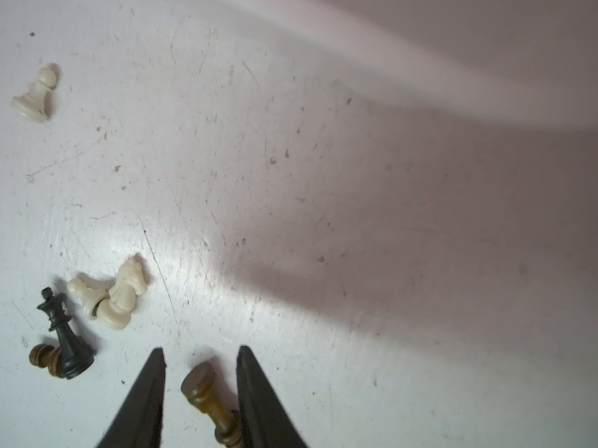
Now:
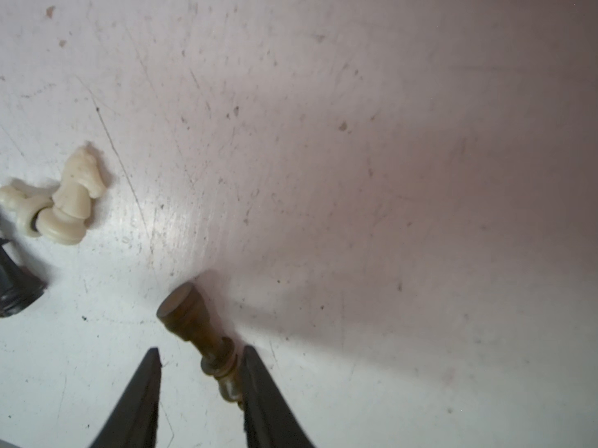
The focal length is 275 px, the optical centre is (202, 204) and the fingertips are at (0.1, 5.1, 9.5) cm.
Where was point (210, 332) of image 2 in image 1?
[222, 406]
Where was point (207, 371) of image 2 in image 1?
[219, 440]
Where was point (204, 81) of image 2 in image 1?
[220, 220]
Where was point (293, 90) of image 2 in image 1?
[284, 231]
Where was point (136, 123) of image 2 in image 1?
[171, 243]
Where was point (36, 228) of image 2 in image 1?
[95, 314]
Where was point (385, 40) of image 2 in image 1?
[348, 205]
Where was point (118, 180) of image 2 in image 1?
[156, 280]
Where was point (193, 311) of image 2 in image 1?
[209, 388]
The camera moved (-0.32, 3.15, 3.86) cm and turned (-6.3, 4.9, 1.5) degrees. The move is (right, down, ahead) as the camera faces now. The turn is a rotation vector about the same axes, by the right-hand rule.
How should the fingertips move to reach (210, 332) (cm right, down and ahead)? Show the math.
Same point in image 1: (222, 406)
Lens distortion: small, but non-square pixels can throw off triangulation
Depth by eye ~ 11.1 cm
Right of the camera ~ 0.3 cm
Down from the camera ~ 4.8 cm
From the fingertips = (right, down, depth) - fingertips = (0.3, 4.8, 11.1) - (0.1, 5.1, 9.5) = (0.2, -0.3, 1.6) cm
Would the fingertips close on that exact spot? no
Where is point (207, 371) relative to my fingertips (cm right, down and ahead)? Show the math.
Same point in image 1: (219, 440)
Lens distortion: small, but non-square pixels can throw off triangulation
Depth by eye ~ 11.2 cm
Right of the camera ~ 0.2 cm
Down from the camera ~ 6.4 cm
From the fingertips = (right, down, depth) - fingertips = (0.2, 6.4, 11.2) - (0.1, 5.1, 9.5) = (0.1, 1.3, 1.7) cm
Would the fingertips close on that exact spot? no
